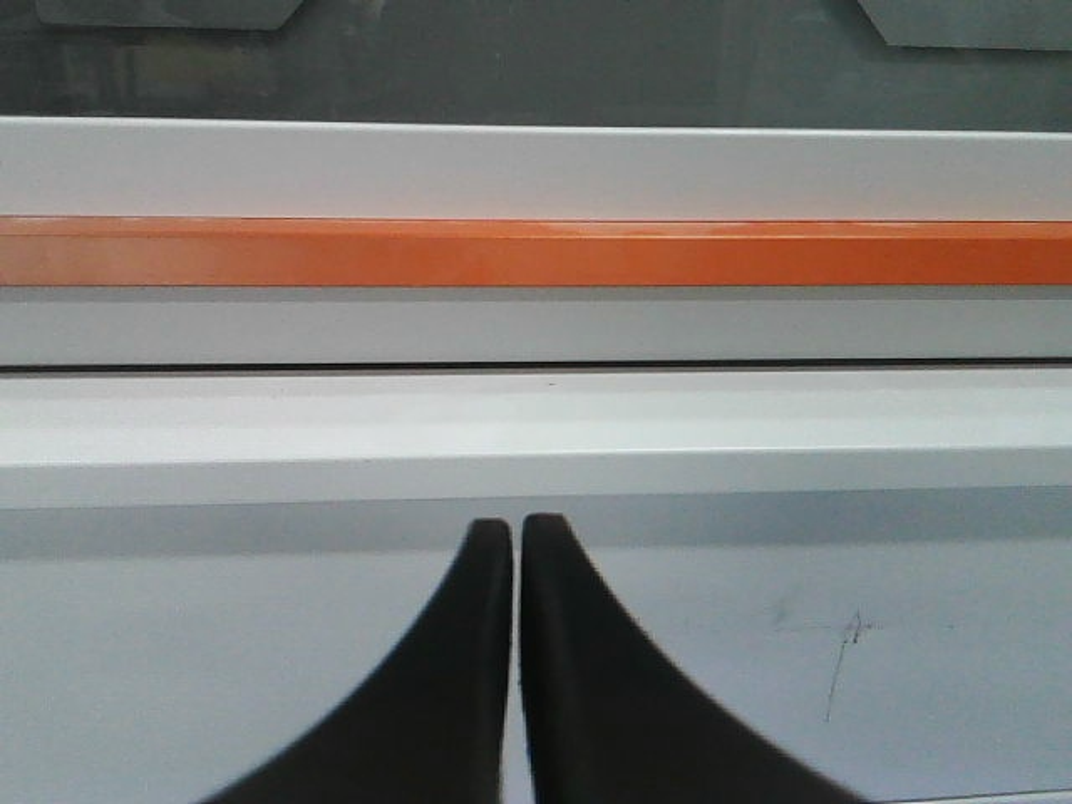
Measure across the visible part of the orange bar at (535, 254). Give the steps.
Physical size ~ 2.6 cm
Edges: (535, 286), (536, 222)
Size in the image = sqrt((536 - 535)**2 + (286 - 222)**2) = 64 px
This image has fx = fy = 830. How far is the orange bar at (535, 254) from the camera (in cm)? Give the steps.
Distance from the camera = focal length * physical size / size in the image = 830 * 2.6 / 64 = 33.7 cm
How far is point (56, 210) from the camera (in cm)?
32.0
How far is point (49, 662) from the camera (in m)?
0.334
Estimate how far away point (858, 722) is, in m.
0.389
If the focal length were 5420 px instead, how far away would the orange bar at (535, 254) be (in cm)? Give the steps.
Distance from the camera = focal length * physical size / size in the image = 5420 * 2.6 / 64 = 220.2 cm
